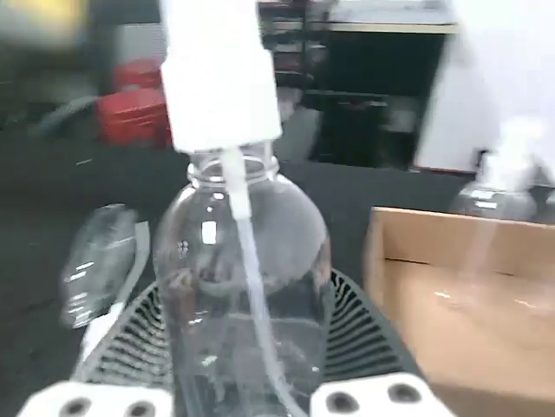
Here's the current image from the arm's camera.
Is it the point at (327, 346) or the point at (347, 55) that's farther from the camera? the point at (347, 55)
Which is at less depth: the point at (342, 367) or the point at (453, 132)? the point at (342, 367)
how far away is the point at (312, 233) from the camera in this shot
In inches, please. approx. 3.9 inches
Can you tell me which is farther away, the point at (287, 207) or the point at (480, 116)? the point at (480, 116)
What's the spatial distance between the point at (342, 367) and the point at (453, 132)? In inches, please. approx. 62.4 inches
